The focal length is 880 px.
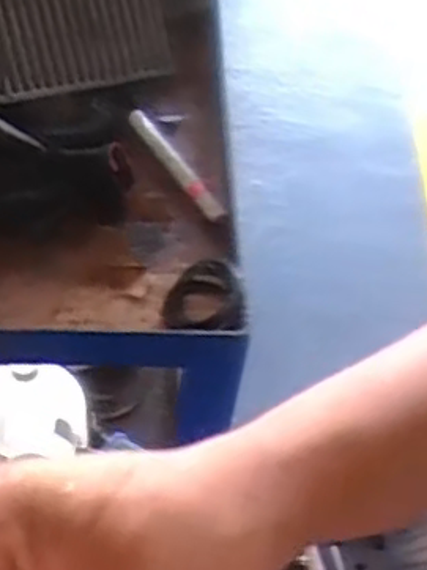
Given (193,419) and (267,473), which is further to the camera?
(193,419)

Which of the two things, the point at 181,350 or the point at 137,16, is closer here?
the point at 181,350

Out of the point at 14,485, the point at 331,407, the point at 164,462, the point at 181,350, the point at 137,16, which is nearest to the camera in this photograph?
the point at 14,485

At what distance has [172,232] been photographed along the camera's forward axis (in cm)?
76.6

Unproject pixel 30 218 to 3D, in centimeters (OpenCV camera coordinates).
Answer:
(-15.7, -5.7, 74.9)

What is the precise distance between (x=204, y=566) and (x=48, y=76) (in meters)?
0.622

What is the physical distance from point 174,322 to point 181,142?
207 mm

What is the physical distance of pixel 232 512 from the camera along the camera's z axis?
9.89 inches

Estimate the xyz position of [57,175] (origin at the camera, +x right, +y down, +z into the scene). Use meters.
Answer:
(-0.135, -0.094, 0.759)

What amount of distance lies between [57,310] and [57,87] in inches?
8.41

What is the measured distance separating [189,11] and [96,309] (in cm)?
33.2

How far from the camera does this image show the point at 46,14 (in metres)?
0.788

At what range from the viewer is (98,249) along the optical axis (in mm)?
742

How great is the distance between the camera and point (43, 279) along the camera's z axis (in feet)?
2.391

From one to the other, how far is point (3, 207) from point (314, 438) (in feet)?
1.755

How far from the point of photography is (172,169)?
2.649 feet

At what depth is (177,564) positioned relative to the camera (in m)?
0.231

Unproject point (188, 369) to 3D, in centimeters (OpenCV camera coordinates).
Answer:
(-2.1, 6.7, 70.0)

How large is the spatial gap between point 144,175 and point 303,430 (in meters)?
0.531

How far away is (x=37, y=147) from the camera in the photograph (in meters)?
0.762

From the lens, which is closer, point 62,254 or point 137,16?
point 62,254

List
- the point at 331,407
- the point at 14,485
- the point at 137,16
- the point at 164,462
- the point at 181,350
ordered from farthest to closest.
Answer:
the point at 137,16 > the point at 181,350 > the point at 331,407 > the point at 164,462 > the point at 14,485

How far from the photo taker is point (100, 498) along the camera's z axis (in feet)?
0.758
